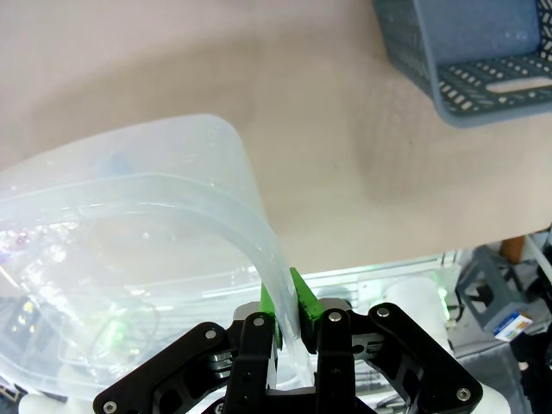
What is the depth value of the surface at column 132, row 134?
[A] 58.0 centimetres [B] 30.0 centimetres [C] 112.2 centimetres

B

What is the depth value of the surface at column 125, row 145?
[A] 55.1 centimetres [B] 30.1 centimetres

B

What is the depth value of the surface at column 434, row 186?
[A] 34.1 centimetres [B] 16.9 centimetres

A

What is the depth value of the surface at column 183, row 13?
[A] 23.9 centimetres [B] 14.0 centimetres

A

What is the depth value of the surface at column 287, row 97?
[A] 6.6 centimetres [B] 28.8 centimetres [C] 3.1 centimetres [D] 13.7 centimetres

B

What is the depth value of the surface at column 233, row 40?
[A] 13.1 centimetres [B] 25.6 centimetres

B

